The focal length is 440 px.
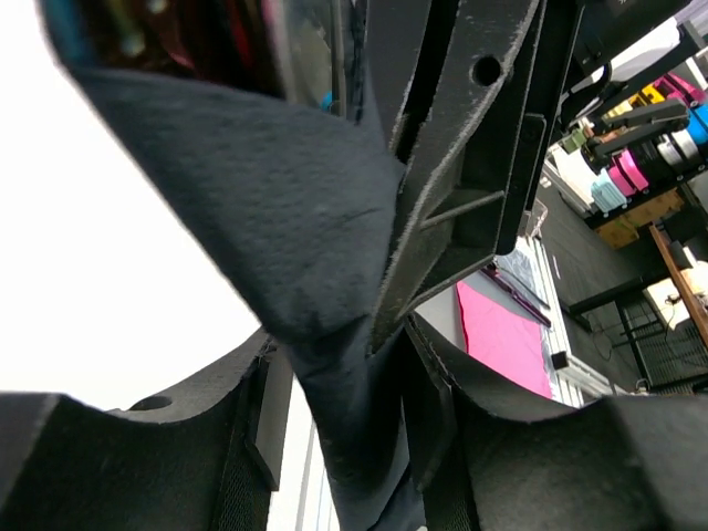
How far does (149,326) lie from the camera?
0.325 meters

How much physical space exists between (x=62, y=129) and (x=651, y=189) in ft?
16.695

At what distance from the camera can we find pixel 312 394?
3.36 inches

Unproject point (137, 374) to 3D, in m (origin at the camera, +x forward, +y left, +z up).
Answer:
(0.305, 0.154, -0.075)

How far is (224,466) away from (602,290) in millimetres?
4830

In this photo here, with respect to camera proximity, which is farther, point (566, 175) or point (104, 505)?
point (566, 175)

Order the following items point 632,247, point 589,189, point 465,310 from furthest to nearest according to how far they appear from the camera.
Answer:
point 632,247 > point 589,189 > point 465,310

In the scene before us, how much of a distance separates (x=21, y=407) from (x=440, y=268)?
4.58 inches

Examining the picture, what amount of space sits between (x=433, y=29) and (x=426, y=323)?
0.086 m

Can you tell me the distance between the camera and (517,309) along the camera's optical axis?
74.2cm

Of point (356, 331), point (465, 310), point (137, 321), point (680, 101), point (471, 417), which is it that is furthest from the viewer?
point (680, 101)

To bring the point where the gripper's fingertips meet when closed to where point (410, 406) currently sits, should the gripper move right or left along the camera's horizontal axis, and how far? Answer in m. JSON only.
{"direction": "right", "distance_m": 0.019}

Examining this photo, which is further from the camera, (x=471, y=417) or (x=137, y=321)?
(x=137, y=321)

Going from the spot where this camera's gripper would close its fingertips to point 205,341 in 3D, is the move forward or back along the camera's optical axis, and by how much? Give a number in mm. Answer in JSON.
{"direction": "forward", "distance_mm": 200}

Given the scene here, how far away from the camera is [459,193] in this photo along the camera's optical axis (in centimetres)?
13.8

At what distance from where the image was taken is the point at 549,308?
841 mm

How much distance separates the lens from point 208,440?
0.060 metres

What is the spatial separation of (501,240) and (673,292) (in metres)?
3.773

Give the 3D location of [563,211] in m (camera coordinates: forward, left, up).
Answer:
(4.592, -2.216, 0.596)

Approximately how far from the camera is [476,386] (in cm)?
8.4

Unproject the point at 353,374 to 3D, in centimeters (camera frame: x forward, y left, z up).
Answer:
(8.5, 0.0, -2.1)

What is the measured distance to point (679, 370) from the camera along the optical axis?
346.3 centimetres

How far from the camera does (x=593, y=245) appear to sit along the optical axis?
476.8 centimetres

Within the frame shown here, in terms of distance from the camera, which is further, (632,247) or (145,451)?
(632,247)

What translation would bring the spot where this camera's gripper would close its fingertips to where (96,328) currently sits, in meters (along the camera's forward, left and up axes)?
(0.151, 0.177, -0.024)

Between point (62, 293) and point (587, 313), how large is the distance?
4.144m

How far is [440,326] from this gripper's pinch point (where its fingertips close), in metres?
0.444
